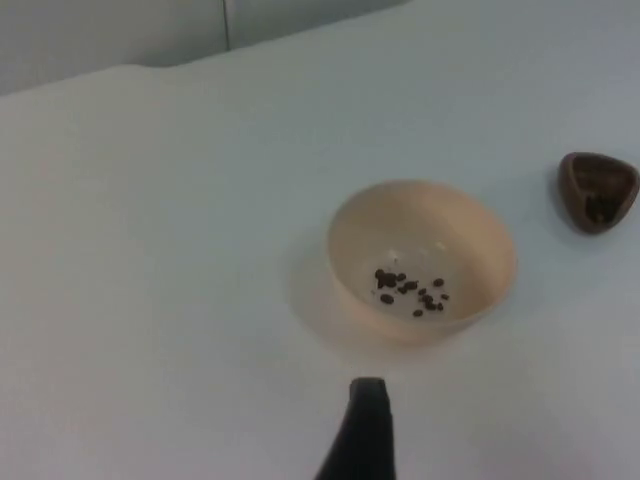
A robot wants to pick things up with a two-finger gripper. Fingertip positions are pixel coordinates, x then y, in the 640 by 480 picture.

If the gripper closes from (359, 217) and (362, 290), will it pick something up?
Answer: No

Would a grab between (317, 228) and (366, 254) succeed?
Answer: Yes

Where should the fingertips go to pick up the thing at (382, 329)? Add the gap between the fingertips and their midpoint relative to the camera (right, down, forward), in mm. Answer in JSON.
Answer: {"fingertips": [[364, 354], [390, 308]], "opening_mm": 46, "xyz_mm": [40, 60, 459]}

